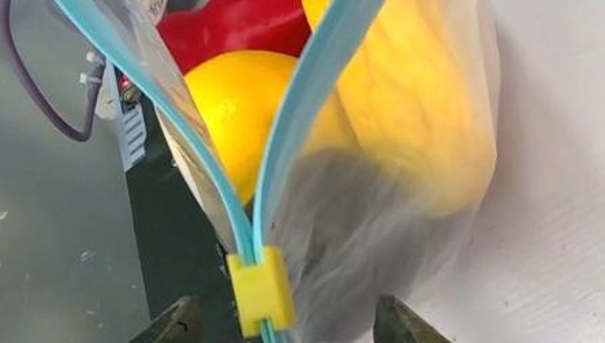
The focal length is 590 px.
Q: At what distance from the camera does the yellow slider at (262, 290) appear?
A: About 12.2 cm.
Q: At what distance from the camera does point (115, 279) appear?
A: About 41.3 cm.
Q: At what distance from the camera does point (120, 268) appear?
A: About 41.4 cm.
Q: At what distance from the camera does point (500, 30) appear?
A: About 33.4 cm.
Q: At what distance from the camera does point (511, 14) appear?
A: About 33.5 cm.
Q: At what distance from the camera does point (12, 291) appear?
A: About 47.4 cm.
